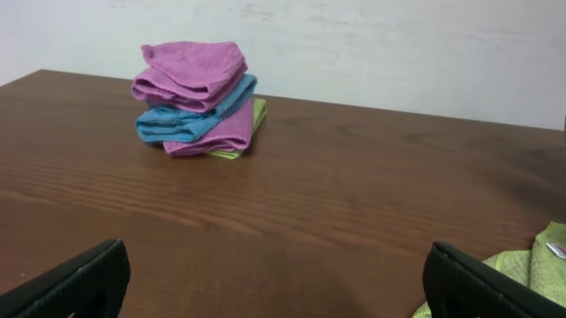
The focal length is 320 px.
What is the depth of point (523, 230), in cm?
35.5
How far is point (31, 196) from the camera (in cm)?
35.0
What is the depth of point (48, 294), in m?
0.06
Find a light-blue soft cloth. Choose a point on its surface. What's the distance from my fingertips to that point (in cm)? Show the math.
Where the fingertips would meet: pixel (270, 257), depth: about 9.5 cm
Light-blue soft cloth: pixel (166, 123), depth: about 40.6 cm
Forward = object depth - fingertip depth = 40.6 - 9.5 = 31.1 cm
Right of the fingertips: about -13.3 cm
Down from the fingertips: about -5.9 cm
Straight-line distance = sqrt(forward^2 + right^2 + down^2) = sqrt(31.1^2 + (-13.3)^2 + (-5.9)^2) = 34.3 cm
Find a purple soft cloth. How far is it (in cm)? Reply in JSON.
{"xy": [228, 137], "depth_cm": 40.8}
